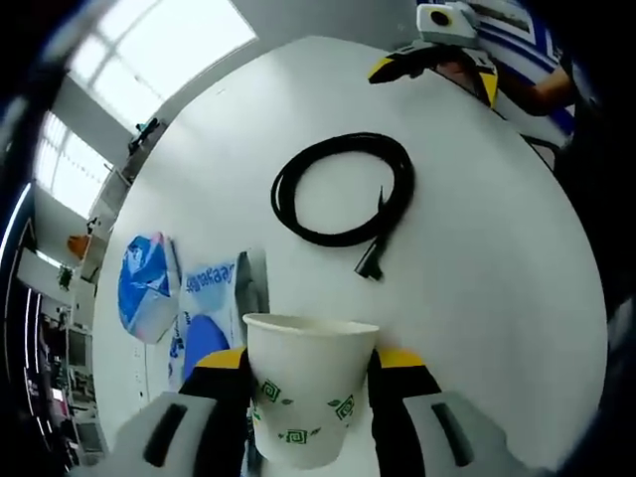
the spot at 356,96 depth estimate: 253 millimeters.
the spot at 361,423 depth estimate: 107 millimeters.
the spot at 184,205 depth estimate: 308 millimeters.
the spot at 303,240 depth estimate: 183 millimeters.
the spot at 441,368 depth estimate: 105 millimeters.
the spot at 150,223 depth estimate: 361 millimeters.
